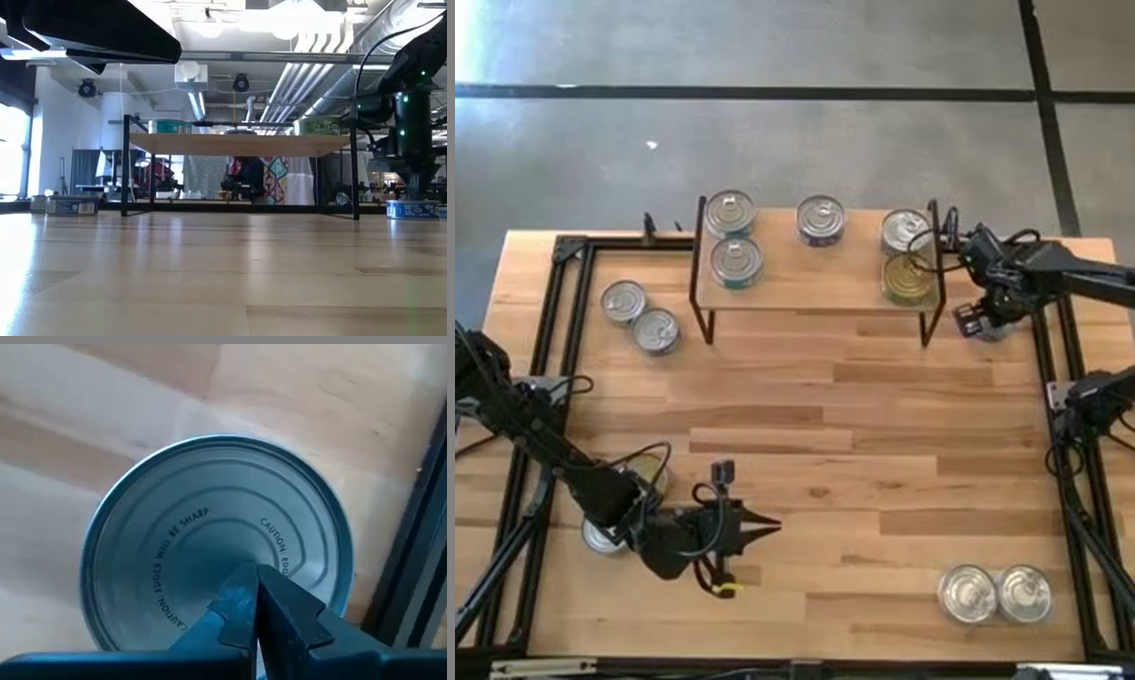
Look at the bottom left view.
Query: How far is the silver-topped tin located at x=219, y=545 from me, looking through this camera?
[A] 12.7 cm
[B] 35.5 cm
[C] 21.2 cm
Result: [A] 12.7 cm
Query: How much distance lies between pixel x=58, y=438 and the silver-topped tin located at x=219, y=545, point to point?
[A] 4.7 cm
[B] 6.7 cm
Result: [B] 6.7 cm
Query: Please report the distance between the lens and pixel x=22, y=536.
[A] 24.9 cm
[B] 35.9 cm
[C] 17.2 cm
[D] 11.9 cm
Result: [D] 11.9 cm
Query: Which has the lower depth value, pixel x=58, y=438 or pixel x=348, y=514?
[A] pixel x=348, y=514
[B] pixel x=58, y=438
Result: [B] pixel x=58, y=438
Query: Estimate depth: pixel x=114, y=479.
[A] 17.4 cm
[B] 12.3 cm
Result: [B] 12.3 cm
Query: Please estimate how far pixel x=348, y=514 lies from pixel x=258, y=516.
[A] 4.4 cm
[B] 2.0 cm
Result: [A] 4.4 cm
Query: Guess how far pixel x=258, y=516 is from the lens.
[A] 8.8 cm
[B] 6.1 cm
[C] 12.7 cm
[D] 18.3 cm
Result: [C] 12.7 cm
